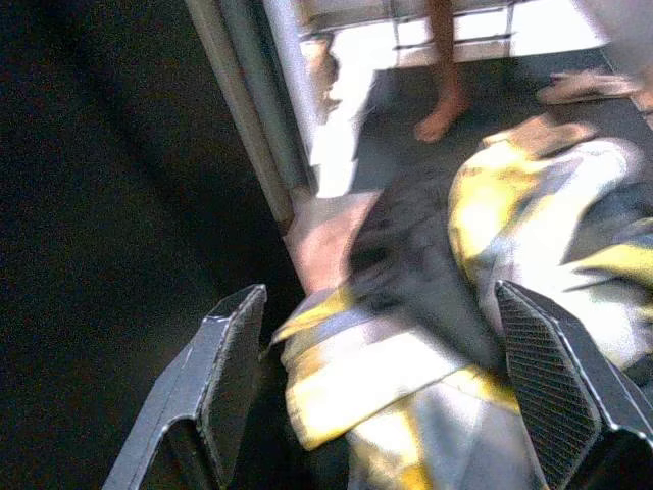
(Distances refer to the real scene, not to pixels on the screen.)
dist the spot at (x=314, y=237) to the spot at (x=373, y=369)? 875 mm
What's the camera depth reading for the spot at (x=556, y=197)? 257 mm
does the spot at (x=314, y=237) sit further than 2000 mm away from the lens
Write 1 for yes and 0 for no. 0
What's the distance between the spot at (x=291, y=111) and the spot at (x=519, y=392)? 1035 mm
